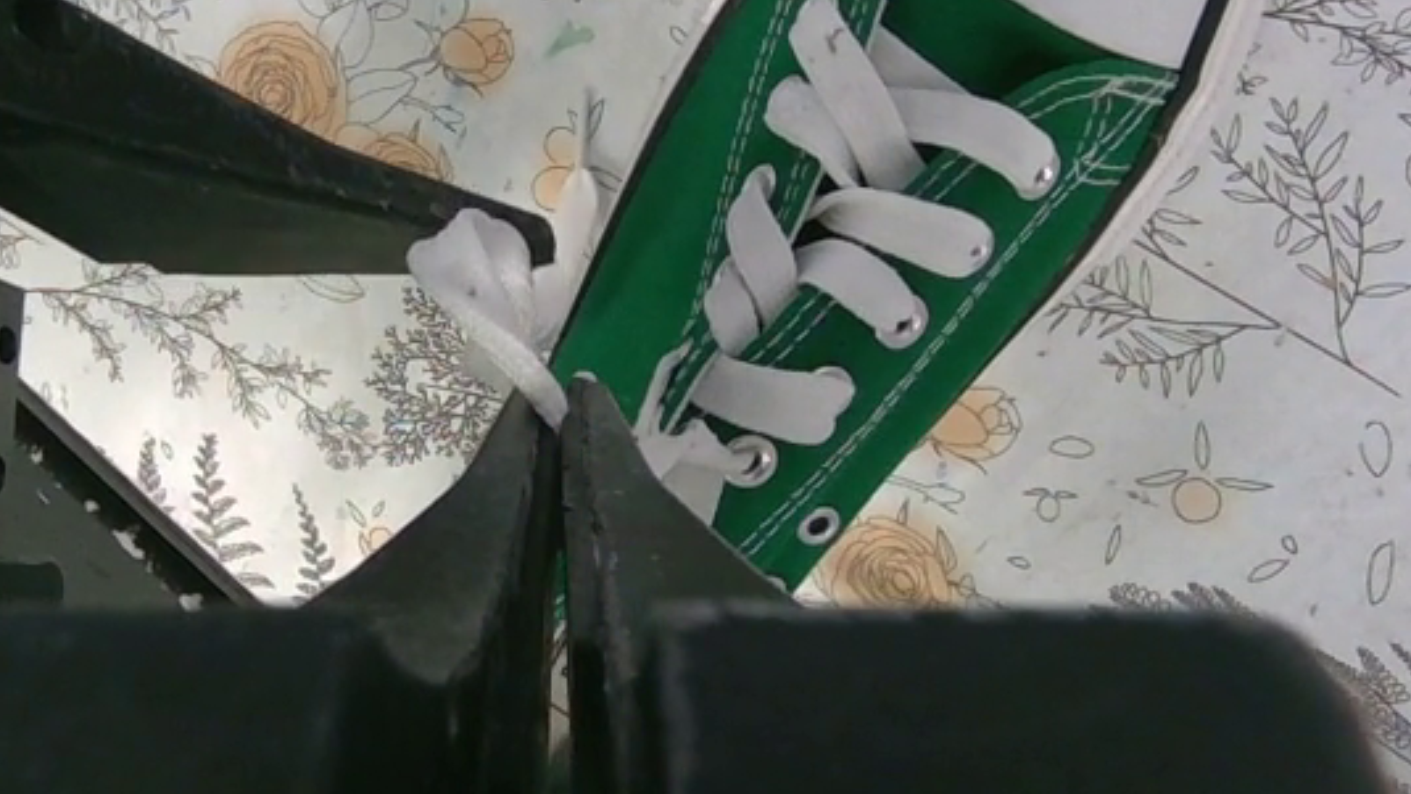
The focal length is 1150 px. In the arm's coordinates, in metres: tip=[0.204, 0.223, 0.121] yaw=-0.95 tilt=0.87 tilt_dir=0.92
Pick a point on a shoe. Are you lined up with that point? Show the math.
Shoe: pixel (940, 91)
Where the gripper would land, going straight down: (667, 350)
Error right in the image ~ 0.045 m
Error up in the image ~ 0.045 m
Image right, in the arm's axes = (cos(yaw), sin(yaw)) = (cos(-0.95), sin(-0.95)) = (0.582, -0.813)
Image up, in the arm's axes = (-sin(yaw), cos(yaw)) = (0.813, 0.582)
Move = error right * image right + error up * image up = 0.045 * (0.582, -0.813) + 0.045 * (0.813, 0.582) = (0.063, -0.010) m
New position = tip + move = (0.204, 0.223) + (0.063, -0.010) = (0.267, 0.213) m
Length of the move = sqrt(0.063**2 + (-0.010)**2) = 0.064 m
Lined up (within 0.02 m)? 0.064 >= 0.02, so no
